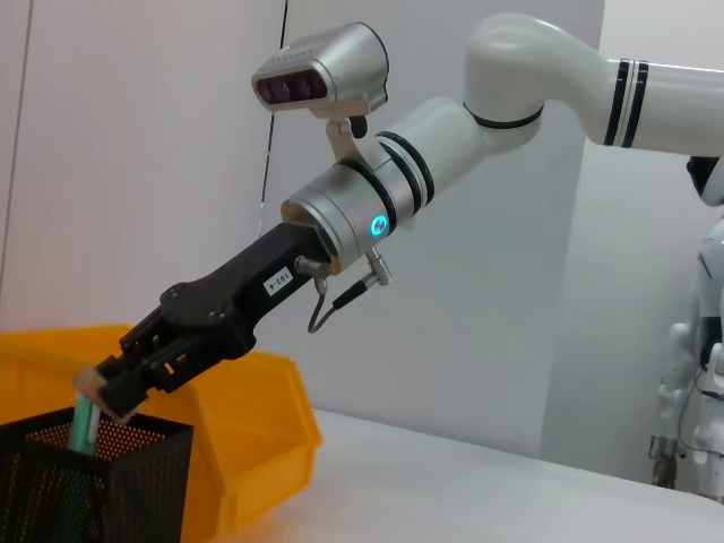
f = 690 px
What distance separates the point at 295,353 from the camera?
around 92.5 centimetres

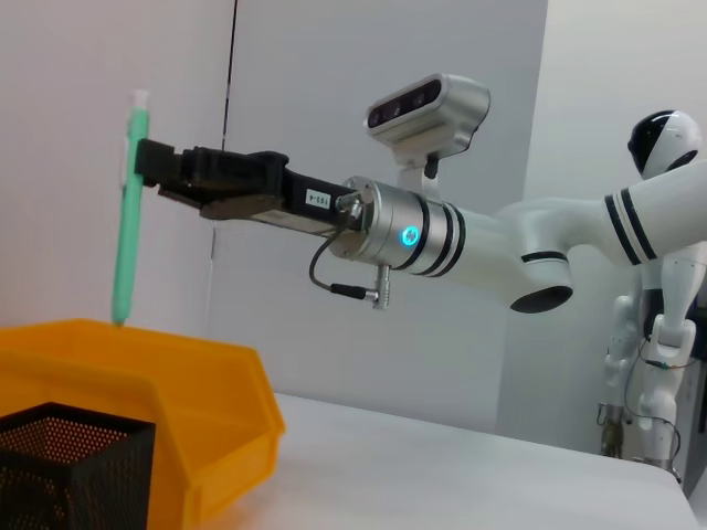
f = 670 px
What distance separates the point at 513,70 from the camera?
around 82.5 centimetres

